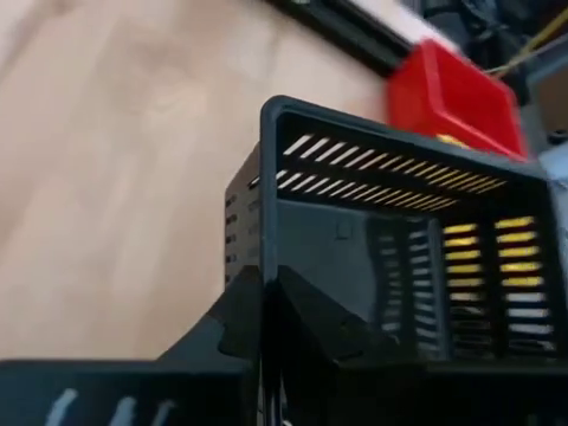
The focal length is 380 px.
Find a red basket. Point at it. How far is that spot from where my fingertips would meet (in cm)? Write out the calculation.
Where the fingertips would meet: at (264, 280), depth ≈ 10.9 cm
Red basket: at (465, 101), depth ≈ 47.5 cm
Ahead = object depth − fingertip depth = 47.5 − 10.9 = 36.6 cm
Right of the fingertips ≈ 28.8 cm
Down from the fingertips ≈ -16.1 cm
Straight-line distance = √(ahead² + right² + down²) = √(36.6² + 28.8² + (-16.1)²) = 49.3 cm
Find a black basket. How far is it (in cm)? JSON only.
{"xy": [407, 219], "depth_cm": 19.2}
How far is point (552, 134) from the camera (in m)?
2.819
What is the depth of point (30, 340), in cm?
20.9
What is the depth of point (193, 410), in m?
0.036
